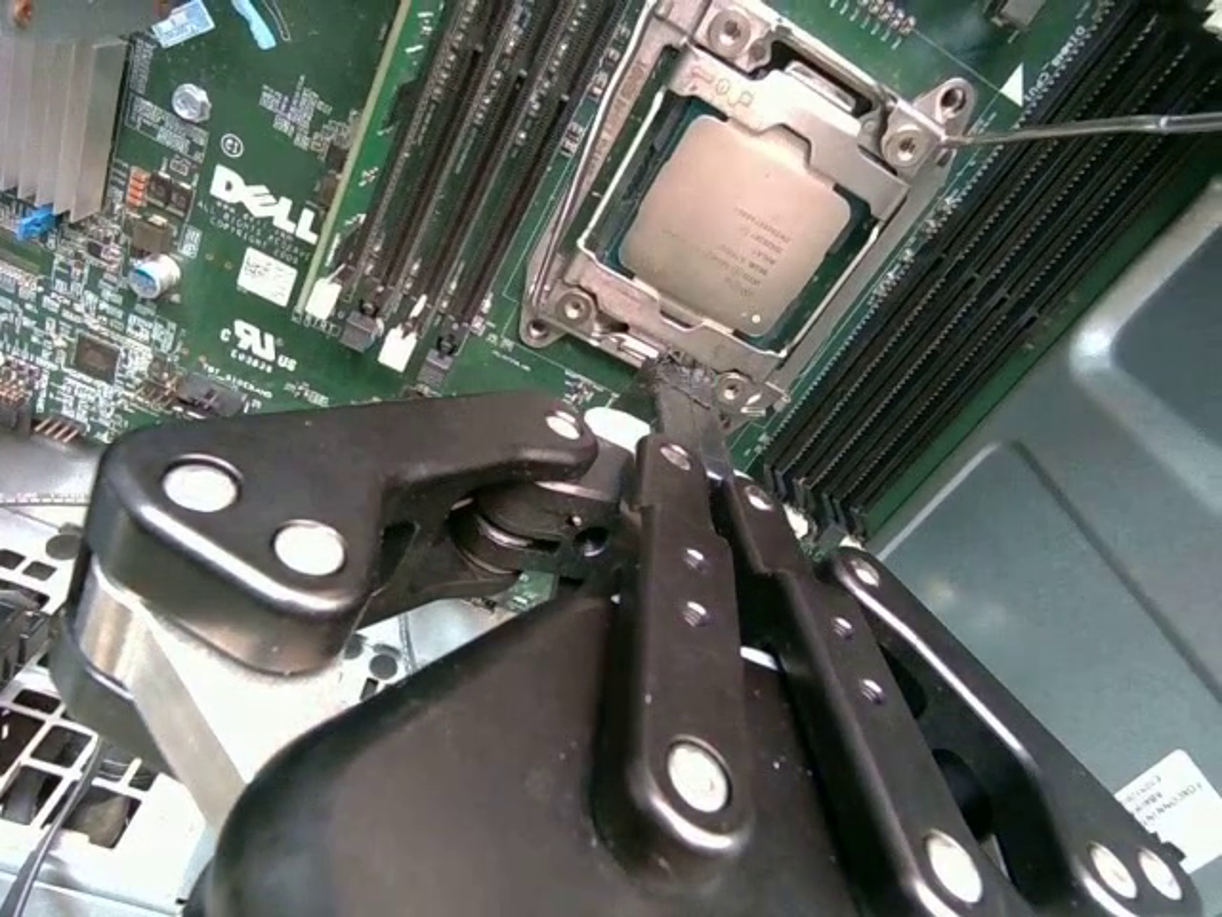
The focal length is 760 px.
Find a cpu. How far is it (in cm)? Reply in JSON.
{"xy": [736, 239], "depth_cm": 17.3}
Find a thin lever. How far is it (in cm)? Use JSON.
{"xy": [1087, 128], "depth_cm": 13.0}
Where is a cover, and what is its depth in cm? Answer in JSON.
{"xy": [579, 239], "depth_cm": 17.7}
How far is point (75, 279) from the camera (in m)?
0.191
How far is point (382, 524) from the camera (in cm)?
8.0
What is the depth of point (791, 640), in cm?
9.4
